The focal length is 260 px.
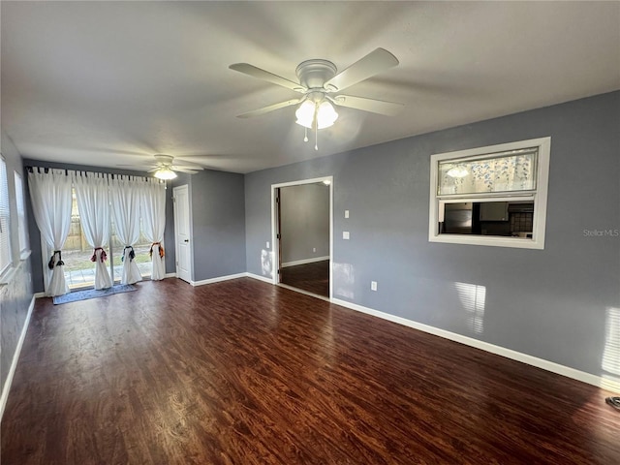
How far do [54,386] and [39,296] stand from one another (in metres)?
3.49

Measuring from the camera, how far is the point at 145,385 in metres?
2.33

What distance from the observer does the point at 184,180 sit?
5625mm

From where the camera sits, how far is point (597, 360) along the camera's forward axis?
2273 mm

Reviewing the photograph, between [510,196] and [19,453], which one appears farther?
[510,196]

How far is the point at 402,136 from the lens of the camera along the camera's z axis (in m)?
3.35

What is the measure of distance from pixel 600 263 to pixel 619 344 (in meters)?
0.66

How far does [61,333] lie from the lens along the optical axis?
3309mm

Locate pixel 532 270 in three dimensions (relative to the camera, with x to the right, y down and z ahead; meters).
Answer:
(2.16, 0.37, 2.57)

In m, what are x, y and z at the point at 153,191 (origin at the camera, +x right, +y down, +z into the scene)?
(-3.36, -0.89, 5.70)

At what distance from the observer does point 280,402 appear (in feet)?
6.91

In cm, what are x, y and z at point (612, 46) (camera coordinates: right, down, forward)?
(177, -108, 155)

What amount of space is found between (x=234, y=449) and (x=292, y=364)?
0.99 meters

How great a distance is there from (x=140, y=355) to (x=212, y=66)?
2869mm

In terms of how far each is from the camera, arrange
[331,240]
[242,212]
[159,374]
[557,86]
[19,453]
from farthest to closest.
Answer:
[242,212], [331,240], [159,374], [557,86], [19,453]

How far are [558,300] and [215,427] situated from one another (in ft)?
10.2

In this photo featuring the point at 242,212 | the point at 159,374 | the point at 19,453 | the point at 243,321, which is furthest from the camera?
the point at 242,212

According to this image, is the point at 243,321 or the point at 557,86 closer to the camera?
the point at 557,86

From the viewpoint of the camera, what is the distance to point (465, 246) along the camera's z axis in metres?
2.98

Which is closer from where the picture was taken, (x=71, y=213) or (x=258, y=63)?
(x=258, y=63)

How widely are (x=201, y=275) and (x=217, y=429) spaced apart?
4.12m

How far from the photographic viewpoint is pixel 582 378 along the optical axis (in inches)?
92.1

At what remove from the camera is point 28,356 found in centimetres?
276
